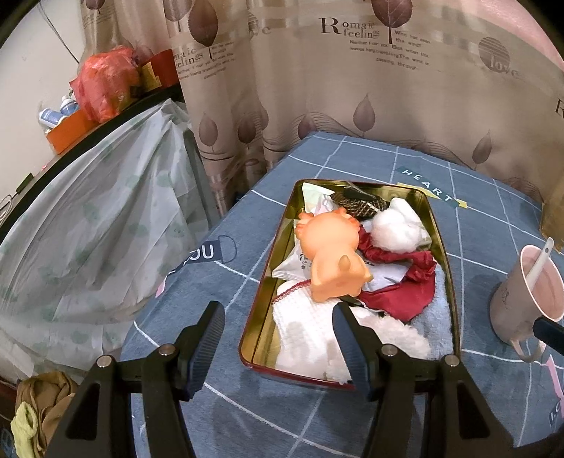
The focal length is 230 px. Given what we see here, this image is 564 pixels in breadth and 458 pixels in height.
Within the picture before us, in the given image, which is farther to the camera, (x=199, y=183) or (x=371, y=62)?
(x=199, y=183)

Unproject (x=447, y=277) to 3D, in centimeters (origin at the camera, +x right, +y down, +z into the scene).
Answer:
(15.6, 4.3, 16.7)

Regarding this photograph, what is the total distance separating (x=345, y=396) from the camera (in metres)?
0.149

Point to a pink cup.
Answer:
(528, 296)

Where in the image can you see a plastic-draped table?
[79, 211]

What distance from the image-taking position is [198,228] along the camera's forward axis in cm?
76.7

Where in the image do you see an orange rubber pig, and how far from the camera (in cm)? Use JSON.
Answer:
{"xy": [333, 255], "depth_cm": 16.6}

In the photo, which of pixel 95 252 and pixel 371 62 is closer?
pixel 371 62

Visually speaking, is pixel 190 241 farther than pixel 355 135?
Yes

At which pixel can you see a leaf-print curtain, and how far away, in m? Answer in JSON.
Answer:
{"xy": [318, 82], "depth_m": 0.437}

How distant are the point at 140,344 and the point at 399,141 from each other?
58.9 centimetres

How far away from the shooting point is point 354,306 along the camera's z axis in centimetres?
18.7

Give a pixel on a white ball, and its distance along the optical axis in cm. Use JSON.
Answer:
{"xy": [397, 219], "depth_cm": 17.8}

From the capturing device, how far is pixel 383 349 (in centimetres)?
7.1

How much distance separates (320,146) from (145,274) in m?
0.596

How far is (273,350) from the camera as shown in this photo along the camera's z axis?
7.04 inches

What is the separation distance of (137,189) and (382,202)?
592 millimetres

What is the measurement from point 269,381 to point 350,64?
0.545 meters

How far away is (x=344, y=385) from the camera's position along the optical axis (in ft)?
0.394

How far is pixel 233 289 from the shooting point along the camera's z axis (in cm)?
24.4

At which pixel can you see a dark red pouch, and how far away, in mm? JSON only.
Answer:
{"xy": [403, 292], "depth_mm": 163}

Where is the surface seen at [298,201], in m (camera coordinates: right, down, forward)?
(0.021, -0.035, 0.284)

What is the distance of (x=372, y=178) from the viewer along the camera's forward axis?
0.368m
